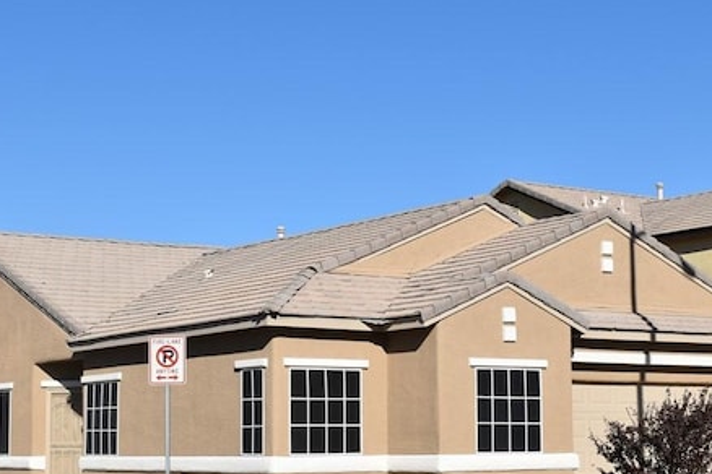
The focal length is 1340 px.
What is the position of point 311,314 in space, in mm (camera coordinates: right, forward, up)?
(-745, 22384, -1288)

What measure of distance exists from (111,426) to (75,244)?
7.73 m

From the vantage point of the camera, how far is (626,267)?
2606cm

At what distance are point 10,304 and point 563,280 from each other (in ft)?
40.6

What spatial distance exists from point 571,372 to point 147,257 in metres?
13.1

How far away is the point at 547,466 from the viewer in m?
22.6

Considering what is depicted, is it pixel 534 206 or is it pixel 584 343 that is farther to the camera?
pixel 534 206

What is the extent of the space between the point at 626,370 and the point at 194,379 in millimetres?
7980

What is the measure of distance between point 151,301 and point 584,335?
9647 millimetres

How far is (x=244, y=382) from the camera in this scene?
22.9 m

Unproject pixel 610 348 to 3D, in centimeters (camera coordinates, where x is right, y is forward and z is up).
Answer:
(463, 2457, -203)

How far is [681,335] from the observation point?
25.0m

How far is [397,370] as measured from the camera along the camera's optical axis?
22.9 m

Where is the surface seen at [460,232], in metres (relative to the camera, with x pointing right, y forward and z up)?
(2.04, 26.30, 0.08)

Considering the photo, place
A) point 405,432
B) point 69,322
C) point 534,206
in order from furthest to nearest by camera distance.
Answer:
point 534,206 → point 69,322 → point 405,432

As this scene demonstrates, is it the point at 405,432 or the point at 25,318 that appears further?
the point at 25,318

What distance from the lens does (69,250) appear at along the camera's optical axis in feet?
106

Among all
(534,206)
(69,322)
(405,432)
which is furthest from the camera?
(534,206)

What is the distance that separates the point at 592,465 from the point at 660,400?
197cm

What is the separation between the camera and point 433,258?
2588cm

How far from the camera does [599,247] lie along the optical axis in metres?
25.7

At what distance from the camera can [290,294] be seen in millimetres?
22712
